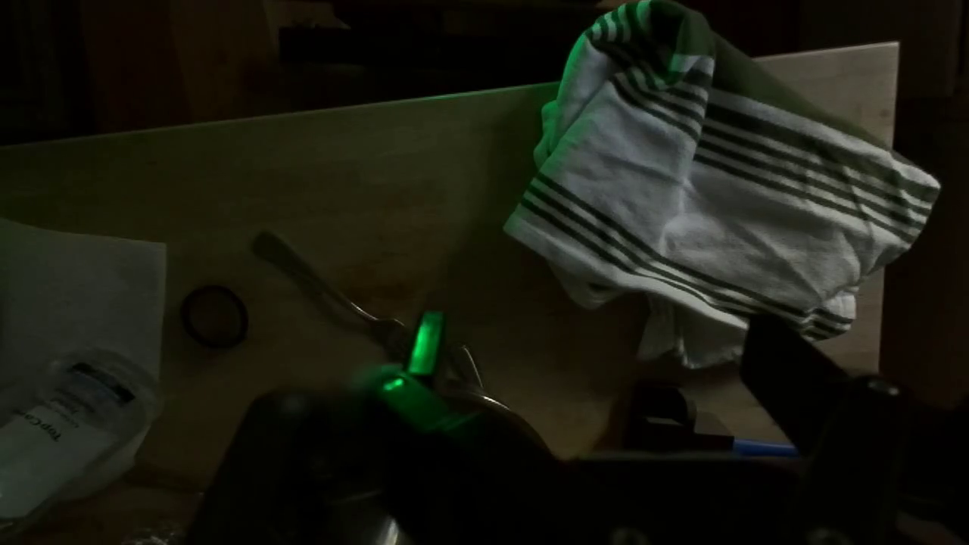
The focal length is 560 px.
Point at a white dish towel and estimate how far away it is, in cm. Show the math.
Location: (715, 201)
Edges: (551, 102), (855, 315)
Size in pixels = sqrt((855 - 551)^2 + (315 - 102)^2) = 371 px
Physical size ≈ 32.3 cm
Distance = focal length * physical size / size in pixels = 560 * 32.3 / 371 = 48.8 cm
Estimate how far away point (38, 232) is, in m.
0.496
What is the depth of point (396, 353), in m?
0.527
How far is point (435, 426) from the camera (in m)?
0.094
